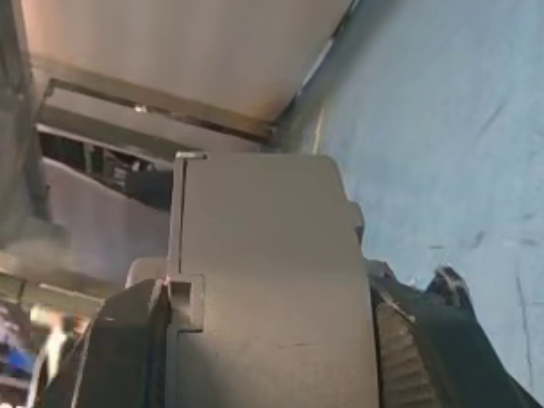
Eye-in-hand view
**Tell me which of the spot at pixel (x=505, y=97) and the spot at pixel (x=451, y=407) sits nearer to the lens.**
the spot at pixel (x=451, y=407)

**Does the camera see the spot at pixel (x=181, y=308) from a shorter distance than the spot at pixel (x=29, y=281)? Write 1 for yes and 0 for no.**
1

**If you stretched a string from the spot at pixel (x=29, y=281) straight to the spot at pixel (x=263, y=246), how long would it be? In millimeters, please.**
around 804 mm

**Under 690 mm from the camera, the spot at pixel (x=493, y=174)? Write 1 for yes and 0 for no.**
1

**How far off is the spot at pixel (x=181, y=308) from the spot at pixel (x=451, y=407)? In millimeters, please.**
around 35 mm

